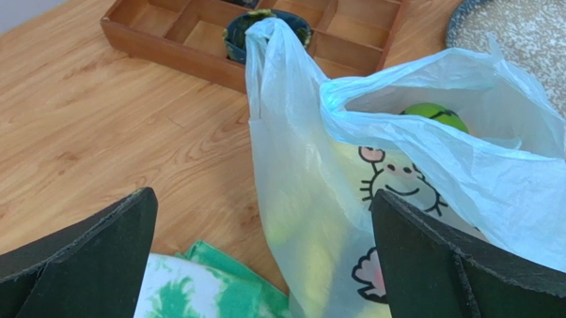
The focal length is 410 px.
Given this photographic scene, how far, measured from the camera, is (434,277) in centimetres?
9.9

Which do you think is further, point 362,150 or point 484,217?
point 362,150

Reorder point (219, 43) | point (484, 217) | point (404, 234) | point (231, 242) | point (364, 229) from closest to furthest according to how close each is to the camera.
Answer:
point (404, 234)
point (484, 217)
point (364, 229)
point (231, 242)
point (219, 43)

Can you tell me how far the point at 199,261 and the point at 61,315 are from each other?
0.322 meters

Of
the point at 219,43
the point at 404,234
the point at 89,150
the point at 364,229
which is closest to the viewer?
the point at 404,234

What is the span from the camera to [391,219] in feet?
0.435

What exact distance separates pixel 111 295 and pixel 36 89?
1.625 feet

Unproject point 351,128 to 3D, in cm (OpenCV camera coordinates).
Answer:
(4.5, -2.0, 27.5)

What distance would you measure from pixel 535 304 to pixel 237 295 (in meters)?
0.316

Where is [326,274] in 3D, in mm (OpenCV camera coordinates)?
(34, 90, 320)

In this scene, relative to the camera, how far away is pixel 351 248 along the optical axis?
30.7cm

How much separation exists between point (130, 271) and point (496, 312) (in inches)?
3.84

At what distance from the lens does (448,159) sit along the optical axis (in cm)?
24.6

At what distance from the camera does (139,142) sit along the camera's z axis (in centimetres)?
47.2

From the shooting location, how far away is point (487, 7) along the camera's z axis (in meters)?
0.558

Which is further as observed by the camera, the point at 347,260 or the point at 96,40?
the point at 96,40

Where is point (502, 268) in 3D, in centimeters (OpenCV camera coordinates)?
(4.4, 2.2, 8.4)

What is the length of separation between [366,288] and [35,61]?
50.4 cm

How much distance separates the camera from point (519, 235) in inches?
9.81

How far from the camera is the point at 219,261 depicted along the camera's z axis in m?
0.396

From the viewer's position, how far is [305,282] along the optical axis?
0.329 meters

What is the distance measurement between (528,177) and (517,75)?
3.02 inches

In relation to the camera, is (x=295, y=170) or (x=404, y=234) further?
(x=295, y=170)
